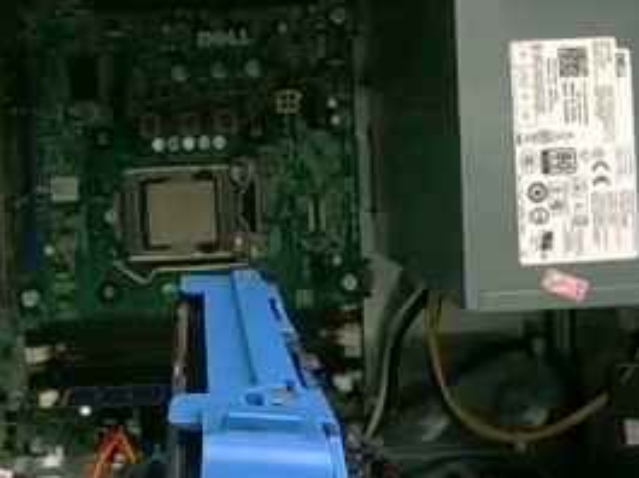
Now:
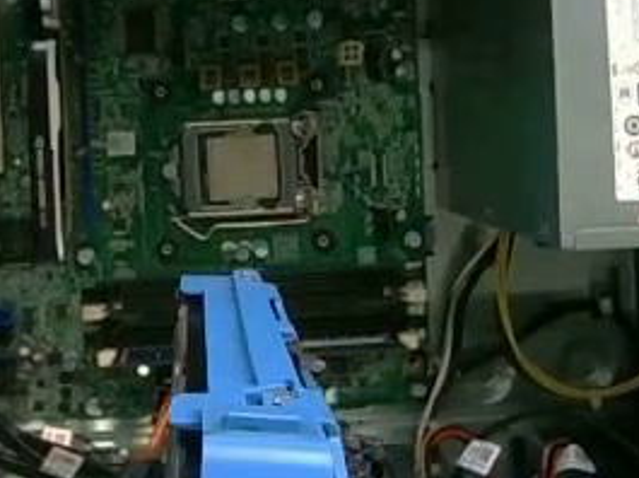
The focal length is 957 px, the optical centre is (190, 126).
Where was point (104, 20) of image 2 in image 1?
[48, 69]
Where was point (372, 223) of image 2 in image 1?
[309, 266]
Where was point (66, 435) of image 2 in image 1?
[6, 476]
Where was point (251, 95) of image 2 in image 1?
[191, 142]
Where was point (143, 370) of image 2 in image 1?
[85, 410]
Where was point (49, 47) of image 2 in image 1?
out of view
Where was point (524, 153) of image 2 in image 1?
[439, 212]
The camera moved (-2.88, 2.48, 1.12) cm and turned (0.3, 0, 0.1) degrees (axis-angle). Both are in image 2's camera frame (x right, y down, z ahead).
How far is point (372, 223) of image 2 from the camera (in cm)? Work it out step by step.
Same point in image 1: (309, 266)
Lens distortion: small
Without the rotation = (309, 266) rotated by (-0.3, 0, -0.1) degrees = (309, 271)
Parallax in x = 309 − 372 = -63 px
Pixels from centre = 309 − 190 = 119 px
Depth = (focal length × move right − pixels from centre × move ahead) ÷ parallax = (957 × (-2.88) − 119 × 1.12) ÷ (-63) = (-2756.16 − 133.28) ÷ (-63) = -2889.44 ÷ (-63) = 45.9 cm
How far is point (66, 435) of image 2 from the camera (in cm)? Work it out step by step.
Same point in image 1: (6, 476)
Lens distortion: small
Without the rotation = (6, 476) rotated by (-0.3, 0, -0.1) degrees = (6, 482)
Parallax in x = 6 − 66 = -60 px
Pixels from centre = 6 − 190 = -184 px
Depth = (focal length × move right − pixels from centre × move ahead) ÷ parallax = (957 × (-2.88) − (-184) × 1.12) ÷ (-60) = (-2756.16 − (-206.08)) ÷ (-60) = -2550.08 ÷ (-60) = 42.5 cm
